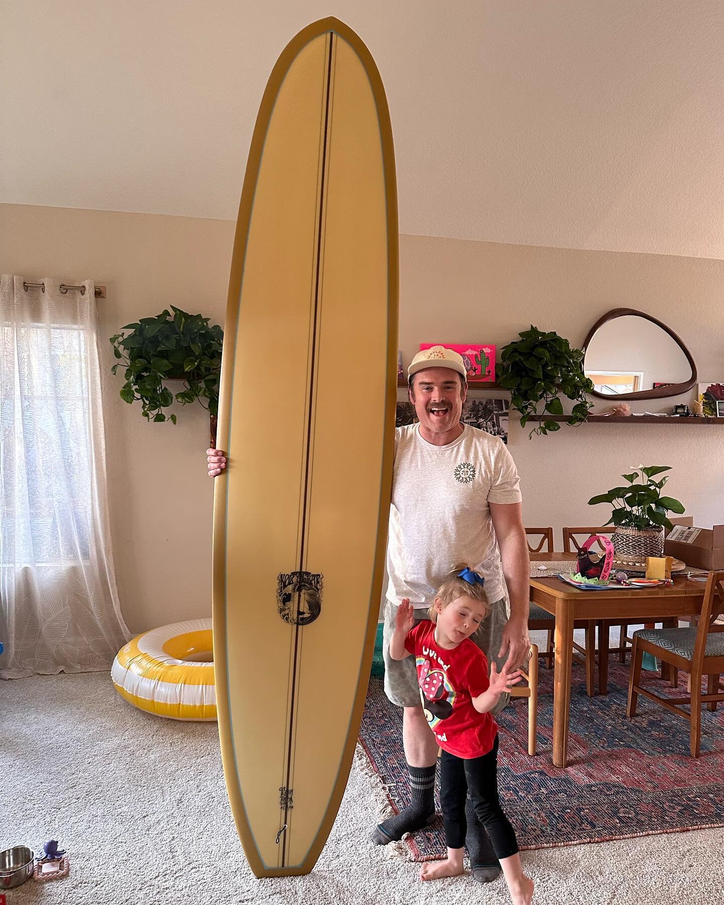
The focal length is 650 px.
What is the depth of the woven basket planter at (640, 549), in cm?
270.9
